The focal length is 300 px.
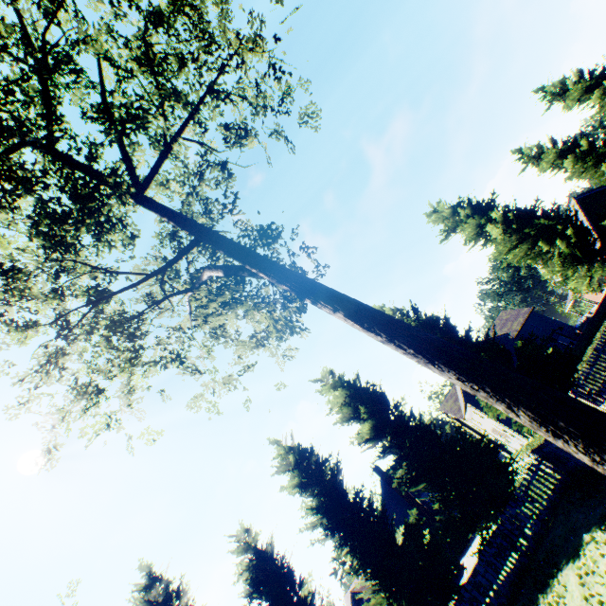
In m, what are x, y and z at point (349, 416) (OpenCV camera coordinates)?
(2.73, 6.60, 17.67)

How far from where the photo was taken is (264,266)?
7699 mm

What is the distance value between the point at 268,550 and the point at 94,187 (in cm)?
1927

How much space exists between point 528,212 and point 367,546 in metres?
22.4

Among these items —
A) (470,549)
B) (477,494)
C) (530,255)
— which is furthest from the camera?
(470,549)

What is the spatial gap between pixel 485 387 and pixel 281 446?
55.8ft

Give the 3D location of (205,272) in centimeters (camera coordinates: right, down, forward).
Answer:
(-351, -111, 1095)

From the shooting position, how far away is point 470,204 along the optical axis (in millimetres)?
22062

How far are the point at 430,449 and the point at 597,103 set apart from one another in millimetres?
29608

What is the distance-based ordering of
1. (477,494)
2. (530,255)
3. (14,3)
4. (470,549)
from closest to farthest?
(14,3)
(477,494)
(530,255)
(470,549)

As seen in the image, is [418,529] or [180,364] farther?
[418,529]

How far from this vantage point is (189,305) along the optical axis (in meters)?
14.6

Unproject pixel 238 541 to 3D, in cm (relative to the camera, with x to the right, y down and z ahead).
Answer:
(-368, 1352, 1720)

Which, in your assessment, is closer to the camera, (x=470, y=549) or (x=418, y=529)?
(x=418, y=529)

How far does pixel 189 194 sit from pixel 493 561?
18592mm

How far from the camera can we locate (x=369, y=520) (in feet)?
48.4

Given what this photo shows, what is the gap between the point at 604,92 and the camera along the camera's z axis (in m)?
22.9

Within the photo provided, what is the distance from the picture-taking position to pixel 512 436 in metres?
36.4

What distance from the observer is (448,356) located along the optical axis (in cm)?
514

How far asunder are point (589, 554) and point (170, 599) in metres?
20.0

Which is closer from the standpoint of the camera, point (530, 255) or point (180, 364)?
point (180, 364)

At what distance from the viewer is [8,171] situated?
8062 mm

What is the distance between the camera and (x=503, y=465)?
44.7 ft
